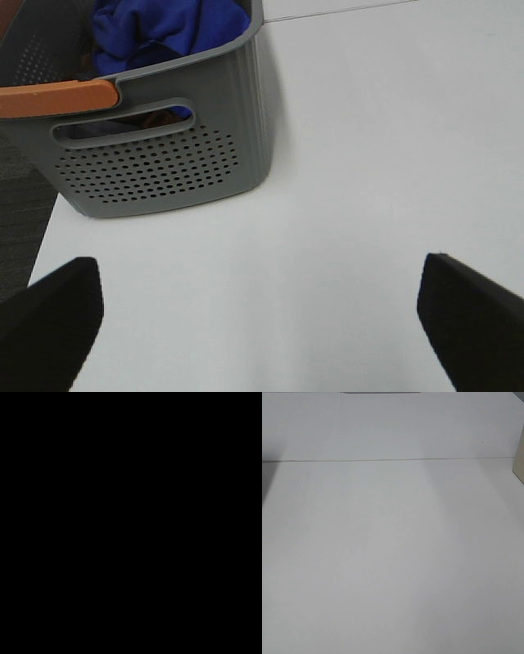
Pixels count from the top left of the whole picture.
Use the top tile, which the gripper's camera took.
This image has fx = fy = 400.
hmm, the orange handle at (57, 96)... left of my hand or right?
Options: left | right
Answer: left
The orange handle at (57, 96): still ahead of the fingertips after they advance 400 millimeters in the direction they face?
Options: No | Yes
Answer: No
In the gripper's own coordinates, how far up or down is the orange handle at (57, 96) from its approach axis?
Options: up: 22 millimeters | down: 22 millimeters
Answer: up: 22 millimeters
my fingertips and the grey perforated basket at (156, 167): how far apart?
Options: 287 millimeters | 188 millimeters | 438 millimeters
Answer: 287 millimeters
